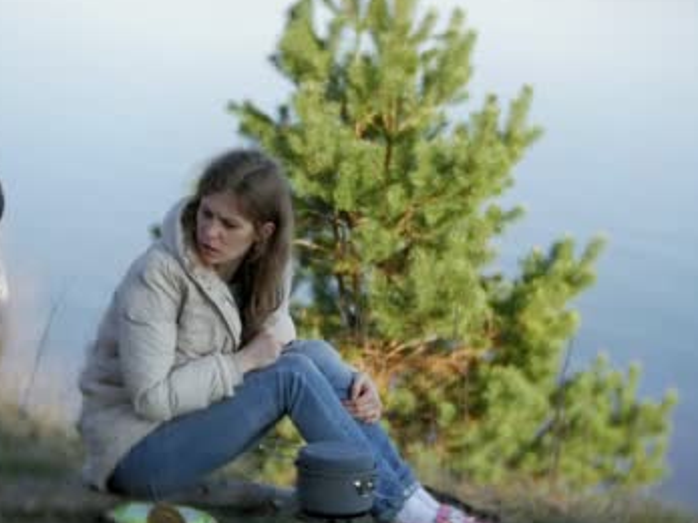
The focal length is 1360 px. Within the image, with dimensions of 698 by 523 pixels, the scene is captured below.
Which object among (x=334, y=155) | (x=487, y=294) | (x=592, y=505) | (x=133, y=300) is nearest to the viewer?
(x=133, y=300)

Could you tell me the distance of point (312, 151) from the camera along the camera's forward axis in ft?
25.2

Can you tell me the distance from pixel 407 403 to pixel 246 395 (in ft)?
16.3

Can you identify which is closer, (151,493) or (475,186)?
(151,493)

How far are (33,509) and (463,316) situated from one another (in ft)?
15.2

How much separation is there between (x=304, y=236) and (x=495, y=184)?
1381mm

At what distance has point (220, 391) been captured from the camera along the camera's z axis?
3.09 metres

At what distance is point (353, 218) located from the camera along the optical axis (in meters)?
7.84

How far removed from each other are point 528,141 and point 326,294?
5.59 feet

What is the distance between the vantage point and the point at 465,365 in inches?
316

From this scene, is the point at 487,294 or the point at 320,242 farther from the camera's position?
the point at 487,294

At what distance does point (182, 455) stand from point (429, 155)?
5.23 metres

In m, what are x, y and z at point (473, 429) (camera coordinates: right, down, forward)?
(0.83, 1.12, 9.01)

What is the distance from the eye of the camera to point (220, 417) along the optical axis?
10.1 feet

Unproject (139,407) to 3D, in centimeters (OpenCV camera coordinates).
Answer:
(-46, 32, 302)

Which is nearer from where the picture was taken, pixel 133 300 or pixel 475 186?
pixel 133 300

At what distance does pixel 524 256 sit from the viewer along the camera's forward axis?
9964 mm

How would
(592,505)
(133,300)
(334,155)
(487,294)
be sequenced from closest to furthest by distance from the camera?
1. (133,300)
2. (592,505)
3. (334,155)
4. (487,294)

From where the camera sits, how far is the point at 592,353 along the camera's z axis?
12.3m

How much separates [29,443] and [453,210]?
491 cm

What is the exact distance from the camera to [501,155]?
8409mm

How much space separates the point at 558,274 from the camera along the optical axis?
32.0 ft

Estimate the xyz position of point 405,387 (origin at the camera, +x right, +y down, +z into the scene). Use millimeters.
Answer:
(342, 762, 8235)
